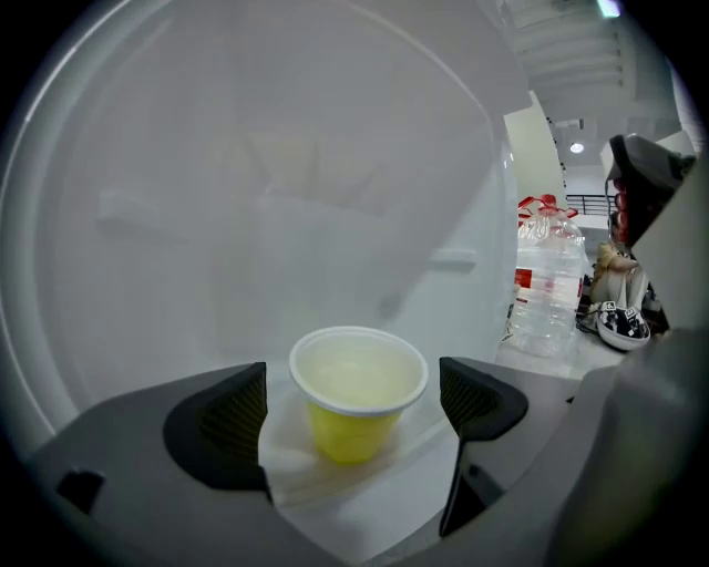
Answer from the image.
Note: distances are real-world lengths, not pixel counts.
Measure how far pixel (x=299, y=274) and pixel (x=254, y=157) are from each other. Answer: As the crow flies, pixel (x=299, y=274) to pixel (x=254, y=157) is 153 mm.
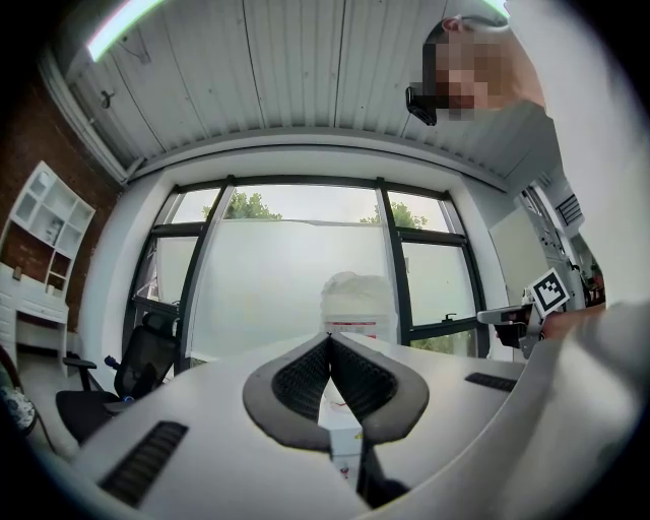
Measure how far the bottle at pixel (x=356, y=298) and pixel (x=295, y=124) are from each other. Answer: As the crow flies, the bottle at pixel (x=356, y=298) to pixel (x=295, y=124) is 1744 mm.
